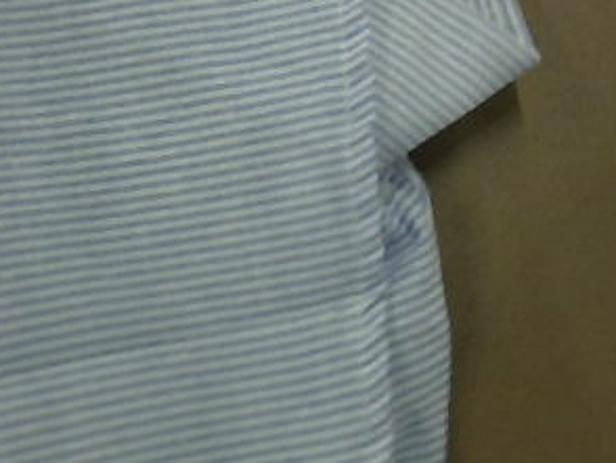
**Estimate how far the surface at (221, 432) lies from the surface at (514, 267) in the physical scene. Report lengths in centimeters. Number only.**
7.4

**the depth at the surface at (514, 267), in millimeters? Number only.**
218

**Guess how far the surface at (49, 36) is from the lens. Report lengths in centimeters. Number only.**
21.3

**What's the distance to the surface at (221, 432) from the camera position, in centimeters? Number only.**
20.5

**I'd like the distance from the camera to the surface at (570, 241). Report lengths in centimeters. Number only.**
21.9

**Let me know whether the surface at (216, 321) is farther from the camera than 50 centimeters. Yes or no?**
no

